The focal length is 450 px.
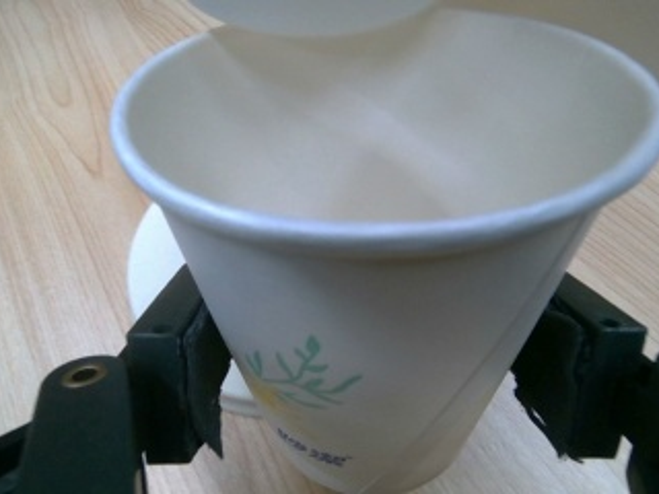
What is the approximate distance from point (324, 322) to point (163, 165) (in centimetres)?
3.1

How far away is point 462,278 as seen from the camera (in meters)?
0.04

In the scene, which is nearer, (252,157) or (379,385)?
(379,385)

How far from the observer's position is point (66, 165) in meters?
0.18

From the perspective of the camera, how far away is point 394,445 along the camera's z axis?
7.3 centimetres

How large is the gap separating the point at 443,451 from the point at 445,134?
5.9 centimetres

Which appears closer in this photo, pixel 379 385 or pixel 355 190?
pixel 379 385

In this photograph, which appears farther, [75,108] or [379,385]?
[75,108]

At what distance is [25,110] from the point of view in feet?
0.65

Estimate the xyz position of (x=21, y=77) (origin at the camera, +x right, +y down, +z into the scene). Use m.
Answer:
(-0.146, -0.081, 0.210)

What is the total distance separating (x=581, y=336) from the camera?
0.07m

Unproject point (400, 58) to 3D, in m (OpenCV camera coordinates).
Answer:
(0.012, -0.032, 0.077)

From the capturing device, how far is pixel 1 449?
0.196ft

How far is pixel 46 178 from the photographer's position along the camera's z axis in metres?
0.18

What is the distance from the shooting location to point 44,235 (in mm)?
163

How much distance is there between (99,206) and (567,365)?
16.4cm

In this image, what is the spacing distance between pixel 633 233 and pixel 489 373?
0.14 metres

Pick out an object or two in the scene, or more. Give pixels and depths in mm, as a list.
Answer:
- white paper cup [386,309]: 45 mm
